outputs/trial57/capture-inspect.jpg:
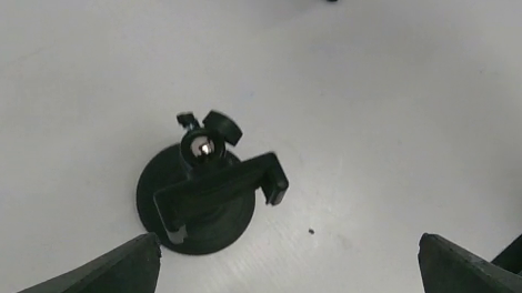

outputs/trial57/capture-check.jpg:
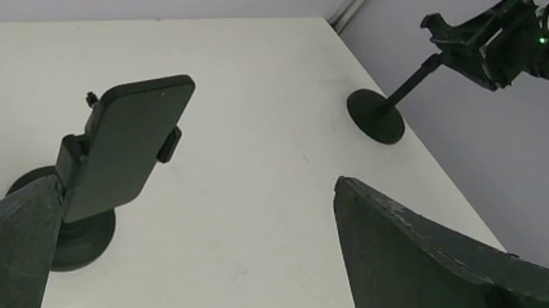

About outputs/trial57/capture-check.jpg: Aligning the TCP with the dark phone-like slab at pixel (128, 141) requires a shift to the left.
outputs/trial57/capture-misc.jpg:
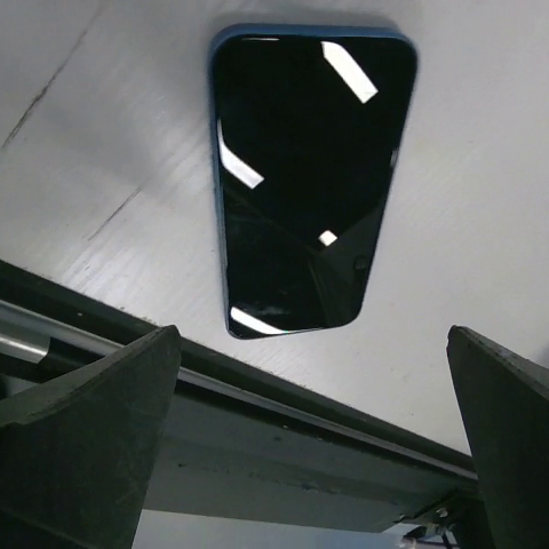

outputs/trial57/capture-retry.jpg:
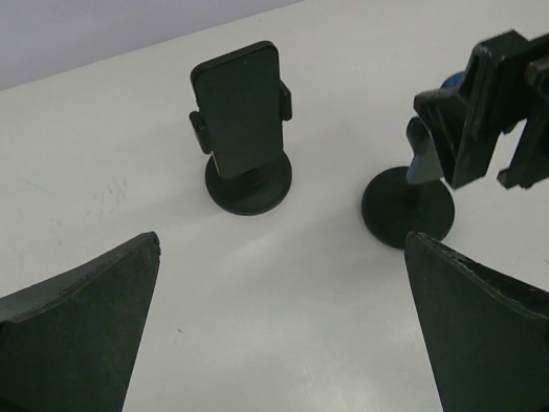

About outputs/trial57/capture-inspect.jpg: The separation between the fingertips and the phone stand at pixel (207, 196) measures 11.2 centimetres.
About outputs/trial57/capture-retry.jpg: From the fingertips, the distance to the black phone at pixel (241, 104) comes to 21.5 centimetres.
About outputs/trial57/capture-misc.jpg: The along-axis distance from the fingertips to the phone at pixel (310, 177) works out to 6.2 centimetres.
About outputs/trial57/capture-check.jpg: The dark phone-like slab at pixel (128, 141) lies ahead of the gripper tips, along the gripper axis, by 13.3 centimetres.
